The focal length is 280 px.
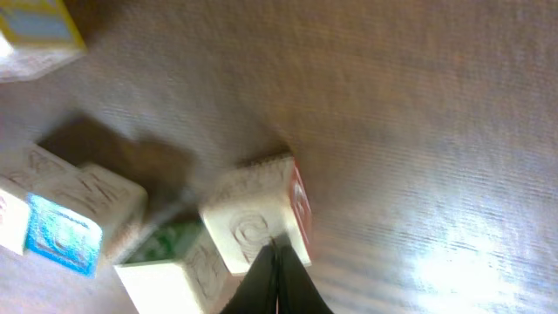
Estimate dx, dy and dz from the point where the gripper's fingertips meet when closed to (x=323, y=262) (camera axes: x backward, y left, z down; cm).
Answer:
(-3.5, -2.2, 1.4)

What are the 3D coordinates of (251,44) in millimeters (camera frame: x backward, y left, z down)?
(-103, 9, -40)

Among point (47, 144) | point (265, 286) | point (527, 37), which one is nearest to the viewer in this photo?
point (265, 286)

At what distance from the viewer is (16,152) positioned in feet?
0.43

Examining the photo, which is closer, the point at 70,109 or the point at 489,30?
the point at 489,30

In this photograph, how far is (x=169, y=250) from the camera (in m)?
0.11

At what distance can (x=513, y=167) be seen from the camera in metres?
0.10

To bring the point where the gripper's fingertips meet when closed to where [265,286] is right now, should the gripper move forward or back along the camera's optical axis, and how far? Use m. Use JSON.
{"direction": "back", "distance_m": 0.029}

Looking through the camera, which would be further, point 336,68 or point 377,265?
point 377,265

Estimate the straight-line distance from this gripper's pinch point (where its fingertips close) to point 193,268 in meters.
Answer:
0.04

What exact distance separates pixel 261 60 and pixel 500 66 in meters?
0.08

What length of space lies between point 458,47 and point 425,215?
0.210 ft

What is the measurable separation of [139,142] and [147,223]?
0.137 ft

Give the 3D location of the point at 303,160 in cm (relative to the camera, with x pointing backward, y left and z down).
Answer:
(-11.5, -1.1, 0.2)

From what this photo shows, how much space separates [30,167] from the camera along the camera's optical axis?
12.4cm

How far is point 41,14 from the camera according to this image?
0.10 meters

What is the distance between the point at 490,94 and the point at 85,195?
159mm

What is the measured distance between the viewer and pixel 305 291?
63 mm

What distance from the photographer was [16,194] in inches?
4.29

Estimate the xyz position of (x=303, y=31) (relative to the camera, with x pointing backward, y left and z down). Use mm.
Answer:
(-98, -10, -43)

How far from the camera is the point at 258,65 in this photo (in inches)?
4.12

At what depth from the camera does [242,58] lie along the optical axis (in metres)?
0.10

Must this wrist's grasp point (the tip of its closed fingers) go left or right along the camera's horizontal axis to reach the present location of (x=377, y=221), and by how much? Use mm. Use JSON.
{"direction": "right", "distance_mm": 43}

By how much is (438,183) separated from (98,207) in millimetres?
135

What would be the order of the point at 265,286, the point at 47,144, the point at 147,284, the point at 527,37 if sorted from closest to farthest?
the point at 265,286, the point at 527,37, the point at 147,284, the point at 47,144

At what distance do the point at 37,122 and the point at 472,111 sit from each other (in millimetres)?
180
